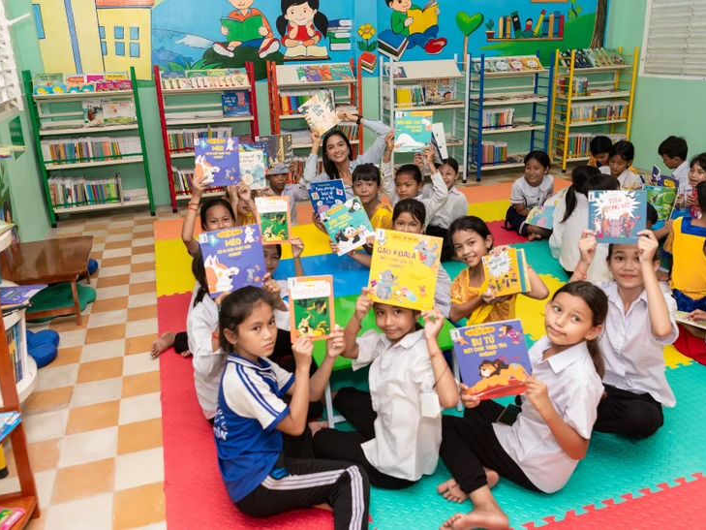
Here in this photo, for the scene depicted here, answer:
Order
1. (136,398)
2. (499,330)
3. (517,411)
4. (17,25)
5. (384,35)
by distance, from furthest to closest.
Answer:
(384,35)
(17,25)
(136,398)
(517,411)
(499,330)

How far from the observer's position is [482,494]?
2.19 m

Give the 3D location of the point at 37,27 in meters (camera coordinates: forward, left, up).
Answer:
(5.93, 3.29, 2.47)

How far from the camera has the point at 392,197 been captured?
4.57 meters

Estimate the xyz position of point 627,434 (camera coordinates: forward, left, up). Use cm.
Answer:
(260, -124, -77)

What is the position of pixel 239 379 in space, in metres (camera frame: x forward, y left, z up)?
(2.00, 0.40, -0.40)

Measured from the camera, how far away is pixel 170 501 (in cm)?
237

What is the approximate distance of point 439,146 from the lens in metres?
4.81

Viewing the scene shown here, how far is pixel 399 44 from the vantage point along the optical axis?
7.03m

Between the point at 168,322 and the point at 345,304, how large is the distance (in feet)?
5.11

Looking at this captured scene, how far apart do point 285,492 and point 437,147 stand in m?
3.41

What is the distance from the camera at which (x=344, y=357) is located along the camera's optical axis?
2504mm

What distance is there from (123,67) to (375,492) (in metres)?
5.62

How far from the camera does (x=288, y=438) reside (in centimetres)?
244

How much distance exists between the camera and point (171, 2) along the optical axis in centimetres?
613

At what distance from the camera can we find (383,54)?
7051 millimetres

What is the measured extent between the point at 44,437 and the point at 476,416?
83.2 inches

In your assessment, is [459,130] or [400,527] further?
[459,130]

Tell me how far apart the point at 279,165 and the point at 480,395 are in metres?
3.00

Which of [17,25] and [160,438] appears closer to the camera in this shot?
[160,438]

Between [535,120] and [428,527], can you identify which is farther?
[535,120]

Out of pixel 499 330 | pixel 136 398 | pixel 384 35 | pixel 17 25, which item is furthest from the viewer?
pixel 384 35

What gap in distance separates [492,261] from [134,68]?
5.04 meters
